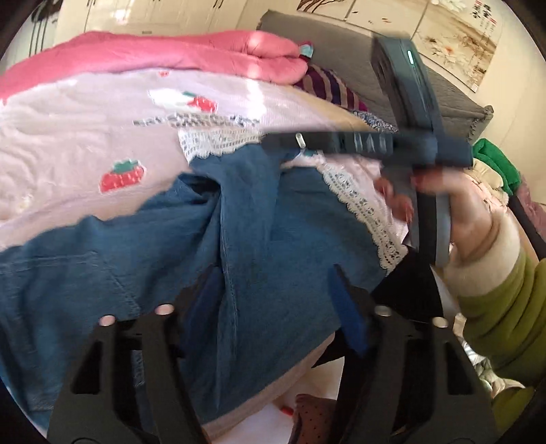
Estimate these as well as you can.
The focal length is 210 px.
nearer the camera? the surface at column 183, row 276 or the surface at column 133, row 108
surface at column 183, row 276
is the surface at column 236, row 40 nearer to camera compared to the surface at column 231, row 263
Nope.
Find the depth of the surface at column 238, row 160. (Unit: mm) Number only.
220
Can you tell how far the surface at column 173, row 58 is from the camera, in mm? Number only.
486
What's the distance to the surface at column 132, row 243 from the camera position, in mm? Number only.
127
